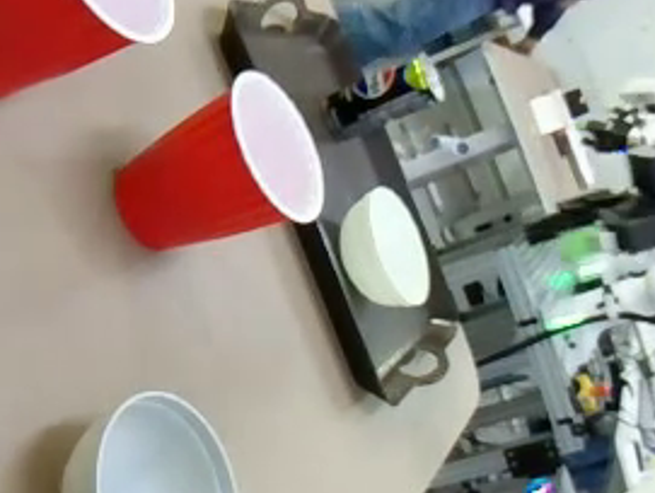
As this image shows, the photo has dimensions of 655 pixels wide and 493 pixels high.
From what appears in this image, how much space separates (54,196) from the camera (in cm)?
48.0

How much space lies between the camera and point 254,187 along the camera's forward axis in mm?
483

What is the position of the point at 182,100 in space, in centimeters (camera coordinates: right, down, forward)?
(-10.7, -11.1, 64.2)

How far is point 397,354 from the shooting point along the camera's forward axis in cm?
90.2

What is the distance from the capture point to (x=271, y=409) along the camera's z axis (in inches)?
25.37

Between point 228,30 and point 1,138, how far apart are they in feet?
1.101

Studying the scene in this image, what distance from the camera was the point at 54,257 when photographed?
46.6 cm

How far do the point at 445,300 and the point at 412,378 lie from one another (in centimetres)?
23.3

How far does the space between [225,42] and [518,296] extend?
7.701 ft

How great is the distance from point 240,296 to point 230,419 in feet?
0.325

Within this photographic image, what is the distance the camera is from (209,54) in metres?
0.707

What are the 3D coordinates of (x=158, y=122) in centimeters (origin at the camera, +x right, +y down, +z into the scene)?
(-11.8, -8.9, 60.4)

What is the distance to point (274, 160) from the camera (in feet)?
1.656

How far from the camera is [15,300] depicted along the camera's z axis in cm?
42.8

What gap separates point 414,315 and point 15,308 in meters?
0.616

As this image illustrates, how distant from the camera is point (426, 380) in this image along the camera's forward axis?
3.002 ft

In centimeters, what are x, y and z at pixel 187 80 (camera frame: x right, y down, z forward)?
(-10.6, -12.9, 66.0)

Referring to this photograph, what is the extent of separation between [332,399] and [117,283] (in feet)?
0.932
